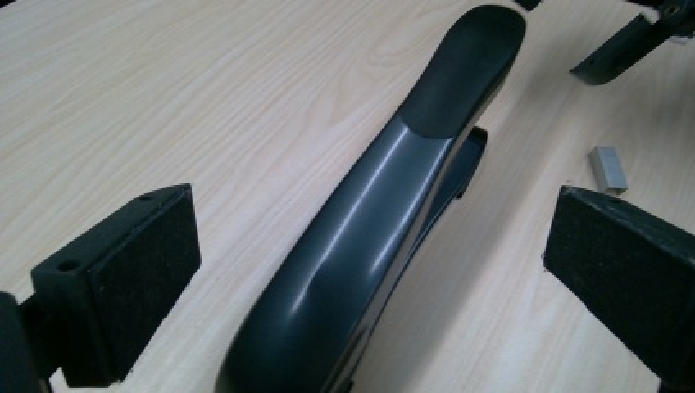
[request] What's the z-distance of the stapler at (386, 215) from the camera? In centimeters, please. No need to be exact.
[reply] 13 cm
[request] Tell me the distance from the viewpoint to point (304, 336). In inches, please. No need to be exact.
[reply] 5 in
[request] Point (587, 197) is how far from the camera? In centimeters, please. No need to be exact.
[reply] 8 cm
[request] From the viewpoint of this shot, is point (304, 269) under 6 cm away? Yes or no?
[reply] No
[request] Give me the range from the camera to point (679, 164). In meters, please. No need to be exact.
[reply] 0.25 m
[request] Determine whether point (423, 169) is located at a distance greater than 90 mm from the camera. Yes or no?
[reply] Yes
